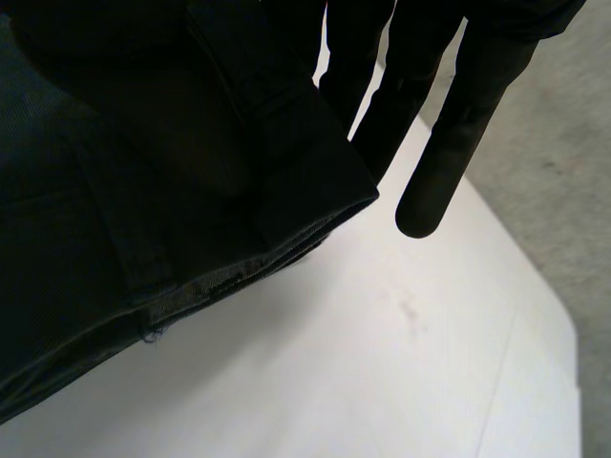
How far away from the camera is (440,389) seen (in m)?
0.298

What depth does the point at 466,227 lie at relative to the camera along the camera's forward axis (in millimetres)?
511

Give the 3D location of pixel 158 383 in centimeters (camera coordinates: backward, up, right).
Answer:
(-17.6, -7.4, -6.8)

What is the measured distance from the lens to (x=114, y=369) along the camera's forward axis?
0.168m

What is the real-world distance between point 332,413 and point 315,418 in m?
0.014

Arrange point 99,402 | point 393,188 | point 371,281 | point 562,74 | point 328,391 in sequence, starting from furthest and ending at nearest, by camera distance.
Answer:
point 562,74, point 393,188, point 371,281, point 328,391, point 99,402

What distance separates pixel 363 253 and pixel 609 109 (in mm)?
443

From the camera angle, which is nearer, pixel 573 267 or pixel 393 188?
pixel 393 188

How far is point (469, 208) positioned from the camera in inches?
22.08

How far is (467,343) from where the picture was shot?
35.9 cm

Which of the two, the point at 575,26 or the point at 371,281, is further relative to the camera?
the point at 575,26

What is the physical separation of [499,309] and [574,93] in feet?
1.082

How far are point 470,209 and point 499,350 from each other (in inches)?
9.29

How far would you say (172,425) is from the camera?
0.171m

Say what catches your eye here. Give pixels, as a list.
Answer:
- garment [67,253]

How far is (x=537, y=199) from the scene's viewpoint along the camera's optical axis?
1.923ft

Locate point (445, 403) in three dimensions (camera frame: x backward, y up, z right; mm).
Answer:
(-293, -139, 112)

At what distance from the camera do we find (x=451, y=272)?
1.356ft
